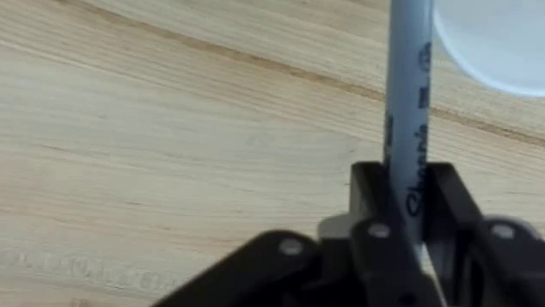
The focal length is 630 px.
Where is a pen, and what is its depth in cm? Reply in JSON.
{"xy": [409, 62], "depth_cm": 15.8}
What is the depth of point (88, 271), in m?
0.329
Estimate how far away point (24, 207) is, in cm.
30.7
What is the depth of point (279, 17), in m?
0.285
